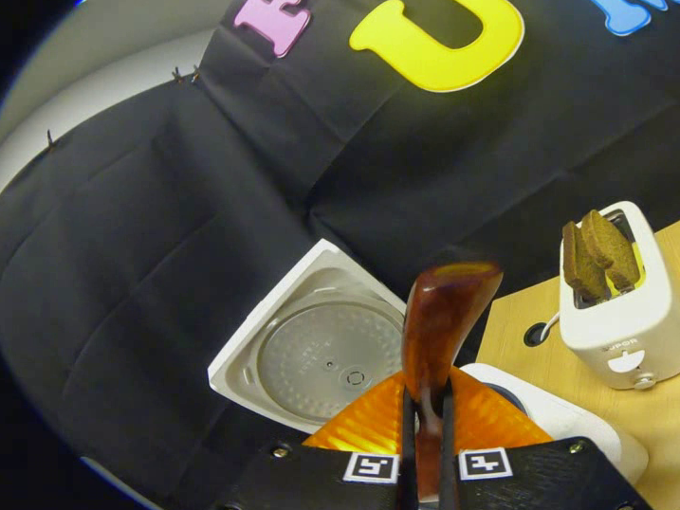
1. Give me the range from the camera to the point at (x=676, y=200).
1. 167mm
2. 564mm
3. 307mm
3.
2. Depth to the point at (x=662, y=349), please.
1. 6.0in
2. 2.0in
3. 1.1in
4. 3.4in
1.
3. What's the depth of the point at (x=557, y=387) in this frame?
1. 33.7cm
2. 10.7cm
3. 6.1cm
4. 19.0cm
1.
